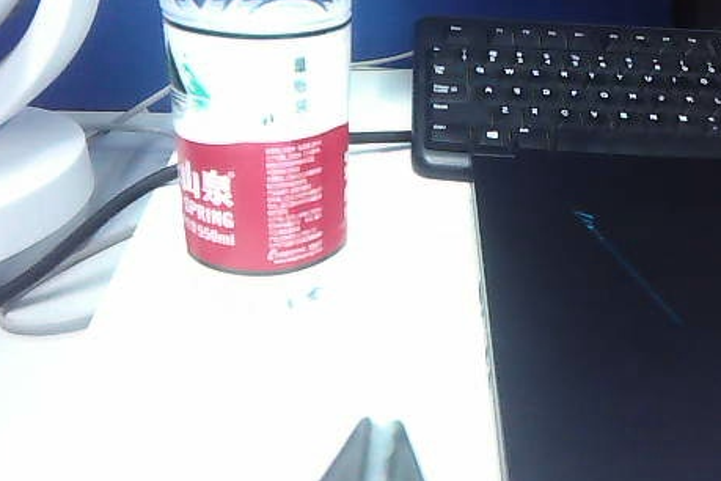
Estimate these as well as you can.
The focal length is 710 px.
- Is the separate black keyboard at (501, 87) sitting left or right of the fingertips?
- Right, judging by the image.
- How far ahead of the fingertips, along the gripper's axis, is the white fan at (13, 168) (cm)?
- 26.7 centimeters.
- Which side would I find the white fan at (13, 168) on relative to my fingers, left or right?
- Left.
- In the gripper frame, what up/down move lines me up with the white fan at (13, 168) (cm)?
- It's 12.3 centimeters down.
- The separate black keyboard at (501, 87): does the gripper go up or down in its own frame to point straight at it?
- Go down.
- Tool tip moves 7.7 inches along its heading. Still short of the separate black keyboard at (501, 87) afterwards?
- Yes
